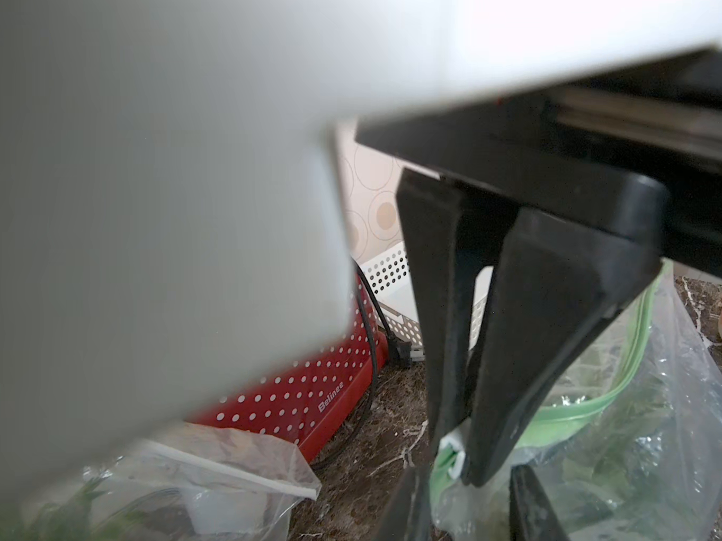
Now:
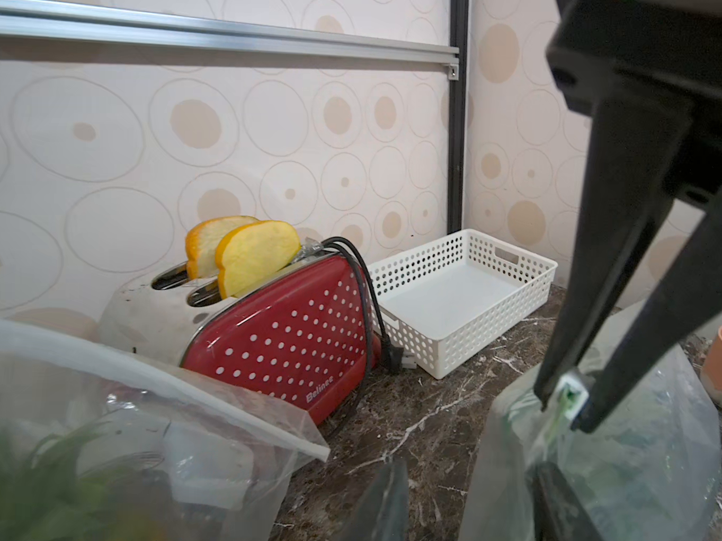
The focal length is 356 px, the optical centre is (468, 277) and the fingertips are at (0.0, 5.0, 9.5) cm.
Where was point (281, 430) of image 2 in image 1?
[263, 477]
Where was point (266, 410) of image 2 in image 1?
[253, 452]
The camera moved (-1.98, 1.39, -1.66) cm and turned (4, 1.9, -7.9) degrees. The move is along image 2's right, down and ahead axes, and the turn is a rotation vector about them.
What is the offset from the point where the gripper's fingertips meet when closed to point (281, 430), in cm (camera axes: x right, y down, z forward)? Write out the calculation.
In image 1: (263, 477)
Lens distortion: small
With the camera's turn undone = (263, 477) rotated by (-4, -1.9, 7.9) degrees = (209, 482)
Shift in x = 209 - 281 = -72 px
Pixels from centre = 209 - 468 = -259 px
Depth = (focal length * move right - pixels from centre * move ahead) / shift = (356 * (-1.98) - (-259) * (-1.66)) / (-72) = (-704.88 - 429.94) / (-72) = -1134.82 / (-72) = 15.8 cm
Right of the camera ~ -8.3 cm
Down from the camera ~ 6.3 cm
From the fingertips = (right, down, depth) - fingertips = (-8.3, 6.3, 15.8) - (0.0, 5.0, 9.5) = (-8.3, 1.3, 6.3) cm
Between the fingers? no
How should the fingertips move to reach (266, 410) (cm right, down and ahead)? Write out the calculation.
In image 1: (253, 452)
Lens distortion: small
With the camera's turn undone = (253, 452) rotated by (-4, -1.9, 7.9) degrees = (203, 454)
Shift in x = 203 - 266 = -63 px
Pixels from centre = 203 - 468 = -265 px
Depth = (focal length * move right - pixels from centre * move ahead) / shift = (356 * (-1.98) - (-265) * (-1.66)) / (-63) = (-704.88 - 439.9) / (-63) = -1144.78 / (-63) = 18.2 cm
Right of the camera ~ -10.4 cm
Down from the camera ~ 6.3 cm
From the fingertips = (right, down, depth) - fingertips = (-10.4, 6.3, 18.2) - (0.0, 5.0, 9.5) = (-10.4, 1.3, 8.7) cm
Between the fingers? no
